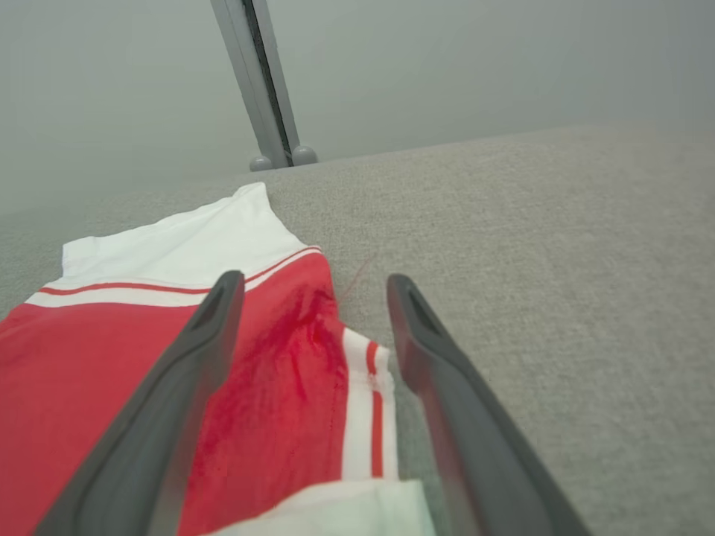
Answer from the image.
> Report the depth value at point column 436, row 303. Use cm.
about 15.8 cm
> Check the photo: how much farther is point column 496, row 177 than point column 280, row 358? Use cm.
about 10.0 cm
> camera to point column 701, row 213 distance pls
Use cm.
about 18.7 cm
